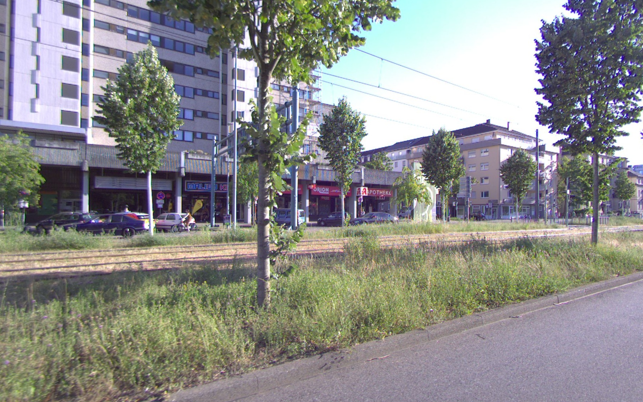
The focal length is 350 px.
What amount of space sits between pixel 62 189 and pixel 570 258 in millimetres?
43378

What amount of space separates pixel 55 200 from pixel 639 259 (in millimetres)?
41490

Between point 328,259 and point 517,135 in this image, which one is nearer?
point 328,259

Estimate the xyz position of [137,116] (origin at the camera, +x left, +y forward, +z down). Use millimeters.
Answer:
(6568, 12579, -2922)

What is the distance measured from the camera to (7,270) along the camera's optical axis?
7.01 meters

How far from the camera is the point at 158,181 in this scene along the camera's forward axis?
3332 centimetres

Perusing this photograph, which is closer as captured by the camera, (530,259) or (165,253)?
(530,259)

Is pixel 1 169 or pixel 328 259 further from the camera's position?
pixel 1 169

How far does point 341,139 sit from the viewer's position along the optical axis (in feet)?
61.5

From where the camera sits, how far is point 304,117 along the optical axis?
4.66 metres

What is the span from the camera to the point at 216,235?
14.2 metres

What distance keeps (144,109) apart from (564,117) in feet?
46.7

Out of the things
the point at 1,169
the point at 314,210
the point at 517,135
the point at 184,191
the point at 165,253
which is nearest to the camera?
the point at 165,253

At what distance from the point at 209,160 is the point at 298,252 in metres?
26.7

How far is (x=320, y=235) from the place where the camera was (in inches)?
635

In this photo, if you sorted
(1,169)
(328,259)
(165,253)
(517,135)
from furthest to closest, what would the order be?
(517,135)
(1,169)
(165,253)
(328,259)

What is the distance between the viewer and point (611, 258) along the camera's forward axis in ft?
27.4

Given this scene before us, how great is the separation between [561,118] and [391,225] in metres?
11.3

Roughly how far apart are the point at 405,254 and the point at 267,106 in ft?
18.1

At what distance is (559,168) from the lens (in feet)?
253

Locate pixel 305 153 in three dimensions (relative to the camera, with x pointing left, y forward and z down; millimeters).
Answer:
(217, 4635, -611)

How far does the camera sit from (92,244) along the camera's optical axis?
38.1ft

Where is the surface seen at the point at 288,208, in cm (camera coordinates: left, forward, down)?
(165, 1738, 34)
